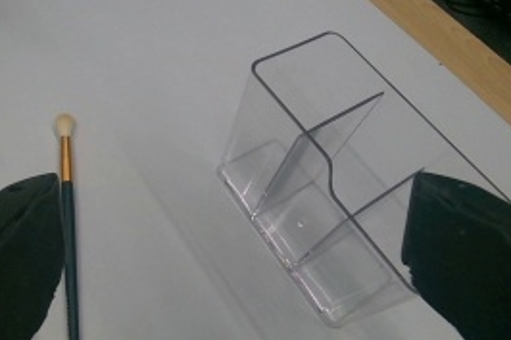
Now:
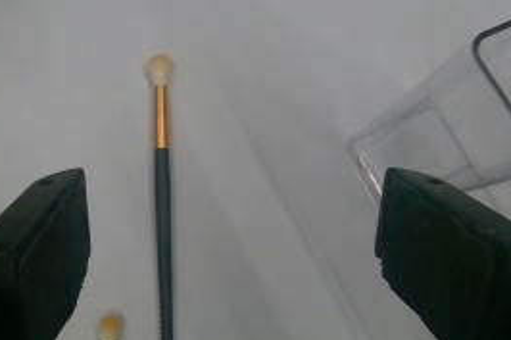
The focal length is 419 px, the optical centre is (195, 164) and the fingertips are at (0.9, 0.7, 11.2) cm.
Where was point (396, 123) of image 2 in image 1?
[251, 153]
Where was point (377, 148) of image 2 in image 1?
[239, 172]
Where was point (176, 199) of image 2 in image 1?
[80, 221]
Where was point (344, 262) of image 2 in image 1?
[223, 259]
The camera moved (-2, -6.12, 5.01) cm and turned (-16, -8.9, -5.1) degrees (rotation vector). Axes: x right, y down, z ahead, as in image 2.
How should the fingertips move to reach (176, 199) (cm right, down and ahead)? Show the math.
In image 1: (80, 221)
Lens distortion: small
Without the rotation = (80, 221) rotated by (16, 8.9, 5.1) degrees = (148, 96)
Parallax in y = 96 - 199 = -103 px
Pixels from centre = 96 - 164 = -68 px
Depth = (focal length · move down - pixels from centre · move ahead) / parallax = (419 · (-6.12) - (-68) · 5.01) / (-103) = (-2564.28 - (-340.68)) / (-103) = -2223.6 / (-103) = 21.6 cm
Right of the camera = (x - centre x) · depth / focal length = (176 - 195) · 21.6 / 419 = -1.0 cm
Down from the camera = (y - centre y) · depth / focal length = (199 - 164) · 21.6 / 419 = 1.8 cm
Offset = (right, down, depth) - fingertips = (-1.0, 1.8, 21.6) - (0.9, 0.7, 11.2) = (-1.9, 1.1, 10.4) cm
Between the fingers? no
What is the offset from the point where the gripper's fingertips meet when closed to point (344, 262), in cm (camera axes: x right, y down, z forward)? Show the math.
In image 1: (223, 259)
Lens distortion: small
Without the rotation = (223, 259) rotated by (16, 8.9, 5.1) degrees = (285, 146)
Parallax in y = 146 - 262 = -116 px
Pixels from centre = 146 - 164 = -18 px
Depth = (focal length · move down - pixels from centre · move ahead) / parallax = (419 · (-6.12) - (-18) · 5.01) / (-116) = (-2564.28 - (-90.18)) / (-116) = -2474.1 / (-116) = 21.3 cm
Right of the camera = (x - centre x) · depth / focal length = (344 - 195) · 21.3 / 419 = 7.6 cm
Down from the camera = (y - centre y) · depth / focal length = (262 - 164) · 21.3 / 419 = 5.0 cm
Offset = (right, down, depth) - fingertips = (7.6, 5.0, 21.3) - (0.9, 0.7, 11.2) = (6.7, 4.3, 10.1) cm
Between the fingers? no
